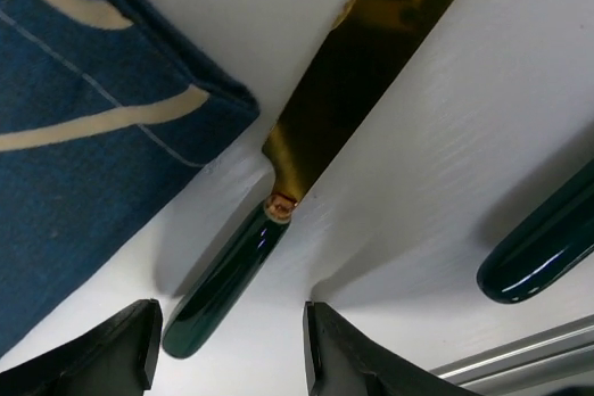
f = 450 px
### The green-handled gold utensil at (x=382, y=24) is to the right of the end effector, true? Return a boolean.
True

### Quick one: depth of the green-handled gold utensil at (x=382, y=24) (m)? Number only.
0.083

